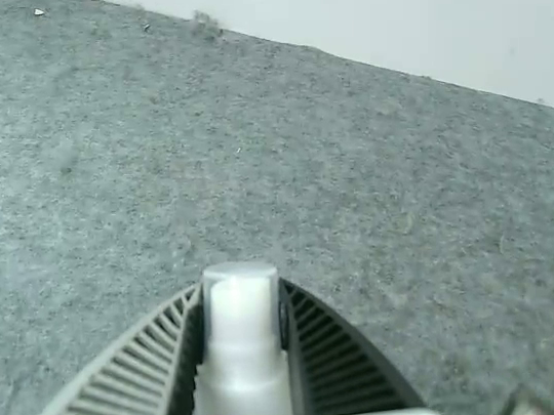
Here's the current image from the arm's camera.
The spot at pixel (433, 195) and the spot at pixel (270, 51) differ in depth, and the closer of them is the spot at pixel (433, 195).
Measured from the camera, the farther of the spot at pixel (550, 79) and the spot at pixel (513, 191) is the spot at pixel (550, 79).
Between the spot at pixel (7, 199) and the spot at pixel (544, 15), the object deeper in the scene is the spot at pixel (544, 15).
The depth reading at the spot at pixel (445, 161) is 14 inches.
